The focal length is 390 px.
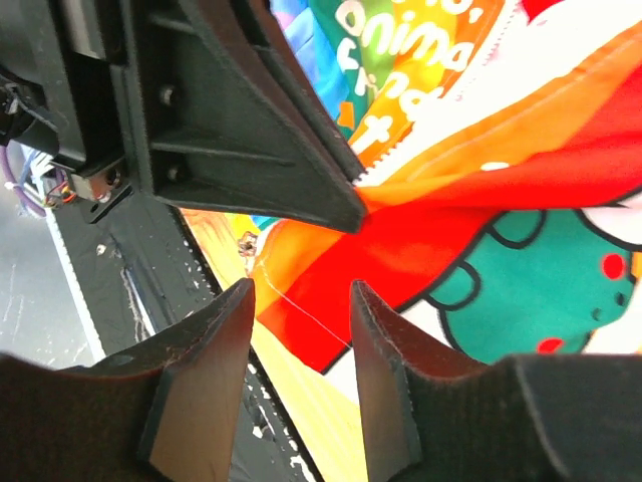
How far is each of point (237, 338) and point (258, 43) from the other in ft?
0.310

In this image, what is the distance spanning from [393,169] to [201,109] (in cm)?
7.0

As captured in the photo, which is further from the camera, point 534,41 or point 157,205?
point 157,205

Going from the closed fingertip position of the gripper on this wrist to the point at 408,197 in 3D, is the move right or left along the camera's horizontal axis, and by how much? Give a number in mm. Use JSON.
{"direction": "right", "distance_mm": 38}

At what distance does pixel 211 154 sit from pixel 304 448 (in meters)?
0.207

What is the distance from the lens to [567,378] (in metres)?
0.032

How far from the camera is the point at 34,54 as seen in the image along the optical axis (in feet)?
0.362

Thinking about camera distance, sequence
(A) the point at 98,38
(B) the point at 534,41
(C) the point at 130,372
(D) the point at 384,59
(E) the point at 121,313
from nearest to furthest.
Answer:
(C) the point at 130,372 < (A) the point at 98,38 < (B) the point at 534,41 < (D) the point at 384,59 < (E) the point at 121,313

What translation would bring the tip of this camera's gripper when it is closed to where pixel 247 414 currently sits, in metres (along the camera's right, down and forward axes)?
(-0.044, 0.105, 0.126)

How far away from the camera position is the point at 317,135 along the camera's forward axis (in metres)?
0.139

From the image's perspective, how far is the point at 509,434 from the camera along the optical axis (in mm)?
34

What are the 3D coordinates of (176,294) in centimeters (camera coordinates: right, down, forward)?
(-11.7, 4.6, 32.0)

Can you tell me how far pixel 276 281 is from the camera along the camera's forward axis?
6.83 inches

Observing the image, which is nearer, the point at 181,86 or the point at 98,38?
the point at 98,38

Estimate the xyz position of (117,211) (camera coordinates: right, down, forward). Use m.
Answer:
(-0.189, -0.026, 0.365)

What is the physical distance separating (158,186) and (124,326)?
0.778 feet

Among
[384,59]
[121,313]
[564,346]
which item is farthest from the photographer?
[121,313]

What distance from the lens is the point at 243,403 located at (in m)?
0.278

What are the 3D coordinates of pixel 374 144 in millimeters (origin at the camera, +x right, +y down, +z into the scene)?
(35, -58, 242)

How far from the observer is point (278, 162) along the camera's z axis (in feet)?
0.440

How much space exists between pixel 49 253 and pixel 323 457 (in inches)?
13.11

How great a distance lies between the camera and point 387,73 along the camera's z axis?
0.268 meters

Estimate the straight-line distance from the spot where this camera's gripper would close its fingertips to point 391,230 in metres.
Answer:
0.043

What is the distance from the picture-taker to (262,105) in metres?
0.119

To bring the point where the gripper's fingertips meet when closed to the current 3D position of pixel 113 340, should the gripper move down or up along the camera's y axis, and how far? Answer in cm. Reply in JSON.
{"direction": "down", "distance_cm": 6.8}

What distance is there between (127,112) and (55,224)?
0.344 m

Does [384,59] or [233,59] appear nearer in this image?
[233,59]
